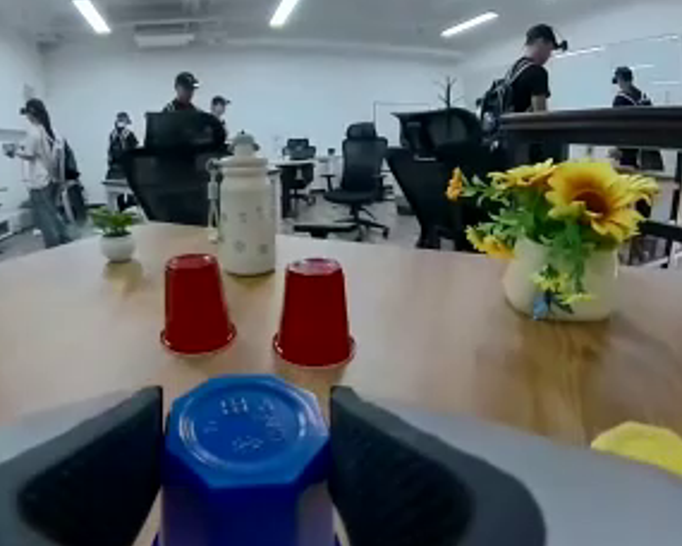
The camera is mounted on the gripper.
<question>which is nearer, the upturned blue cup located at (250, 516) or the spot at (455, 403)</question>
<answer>The upturned blue cup located at (250, 516)</answer>
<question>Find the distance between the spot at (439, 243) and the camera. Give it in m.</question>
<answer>1.495 m</answer>
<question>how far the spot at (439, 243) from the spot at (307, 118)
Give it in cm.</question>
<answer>467.7 cm</answer>
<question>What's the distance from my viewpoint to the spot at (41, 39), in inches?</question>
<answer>144.5 in</answer>
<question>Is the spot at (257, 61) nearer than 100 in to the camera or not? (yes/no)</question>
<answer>No</answer>
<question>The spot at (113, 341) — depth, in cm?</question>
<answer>30.0 cm</answer>
